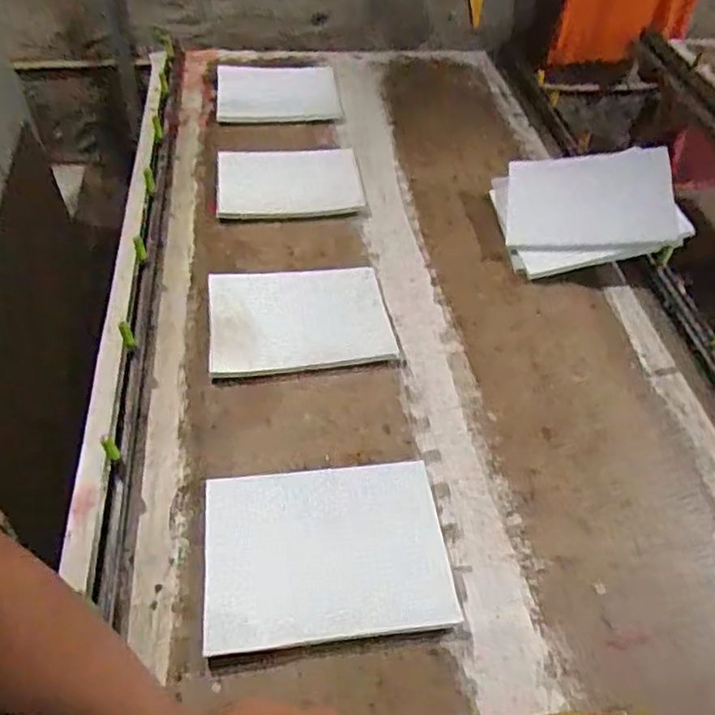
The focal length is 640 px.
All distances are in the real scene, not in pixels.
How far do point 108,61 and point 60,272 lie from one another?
2.047ft

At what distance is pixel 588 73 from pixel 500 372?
64.16 inches

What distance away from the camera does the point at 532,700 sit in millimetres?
650

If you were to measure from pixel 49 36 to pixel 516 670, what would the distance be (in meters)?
1.95

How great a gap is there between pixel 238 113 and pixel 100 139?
0.97 meters

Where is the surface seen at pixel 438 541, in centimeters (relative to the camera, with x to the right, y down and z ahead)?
(9.4, 21.2, 73.9)

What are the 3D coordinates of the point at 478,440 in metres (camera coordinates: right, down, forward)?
(0.160, 0.110, 0.847)

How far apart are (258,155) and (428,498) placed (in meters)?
0.74

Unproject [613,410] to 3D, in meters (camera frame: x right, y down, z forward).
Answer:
(0.352, 0.073, 0.882)

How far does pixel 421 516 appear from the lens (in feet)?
2.48

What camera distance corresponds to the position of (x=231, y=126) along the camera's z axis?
124.3 centimetres

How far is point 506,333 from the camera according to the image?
3.154 ft

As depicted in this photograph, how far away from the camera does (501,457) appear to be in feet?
2.73

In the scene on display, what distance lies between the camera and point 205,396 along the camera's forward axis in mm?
860

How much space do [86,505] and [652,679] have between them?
64.2cm

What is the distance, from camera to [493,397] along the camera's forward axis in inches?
35.22

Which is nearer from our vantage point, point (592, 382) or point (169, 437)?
point (169, 437)

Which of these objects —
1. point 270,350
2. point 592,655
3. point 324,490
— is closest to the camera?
point 592,655

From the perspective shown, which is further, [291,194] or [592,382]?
[291,194]

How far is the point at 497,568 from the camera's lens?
735 millimetres

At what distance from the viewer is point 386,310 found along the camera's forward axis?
971 millimetres

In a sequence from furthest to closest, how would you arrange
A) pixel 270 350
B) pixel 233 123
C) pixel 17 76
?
pixel 17 76, pixel 233 123, pixel 270 350

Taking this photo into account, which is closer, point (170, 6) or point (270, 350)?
point (270, 350)
